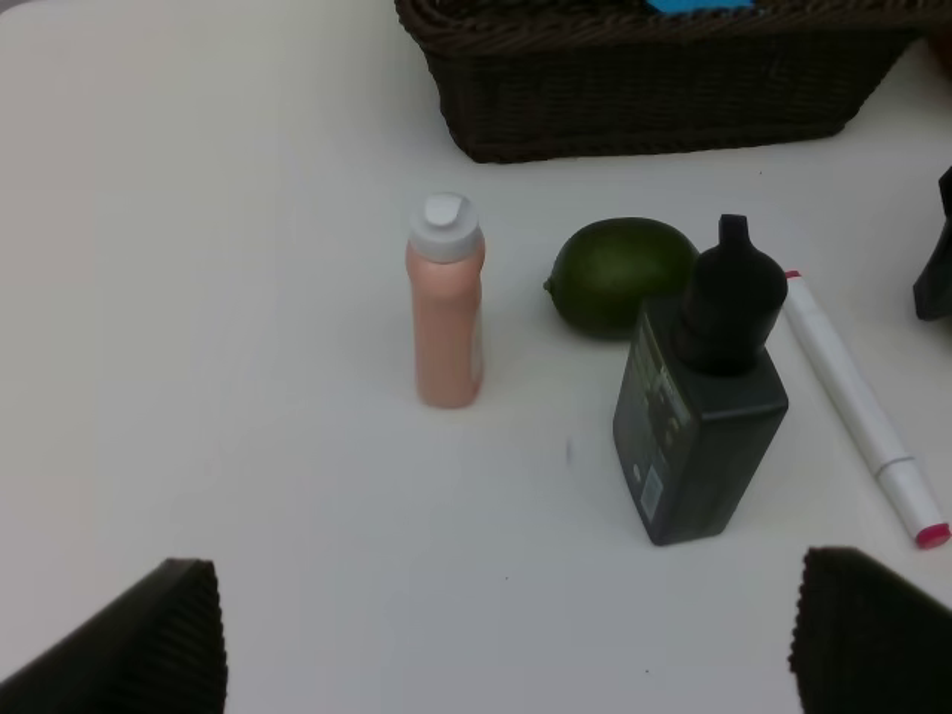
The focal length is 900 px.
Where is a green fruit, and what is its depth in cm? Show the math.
Position in the image: (619, 261)
Edges: (564, 317), (670, 226)
Apparent size = √((670 − 564)² + (317 − 226)²) = 140 px
Physical size ≈ 6.8 cm
Depth = focal length × physical size / apparent size = 900 × 6.8 / 140 = 43.7 cm
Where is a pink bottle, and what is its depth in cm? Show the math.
Position in the image: (444, 249)
Edges: (412, 300), (479, 300)
Apparent size = 479 − 412 = 67 px
Physical size ≈ 2.8 cm
Depth = focal length × physical size / apparent size = 900 × 2.8 / 67 = 37.6 cm
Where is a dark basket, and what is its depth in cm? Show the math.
Position in the image: (540, 78)
Edges: (436, 81), (879, 81)
Apparent size = 879 − 436 = 443 px
Physical size ≈ 24.7 cm
Depth = focal length × physical size / apparent size = 900 × 24.7 / 443 = 50.2 cm
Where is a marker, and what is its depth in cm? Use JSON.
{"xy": [894, 469], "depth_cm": 40.7}
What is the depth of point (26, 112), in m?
0.57
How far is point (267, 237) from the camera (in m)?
0.51
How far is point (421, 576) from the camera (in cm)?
38.5
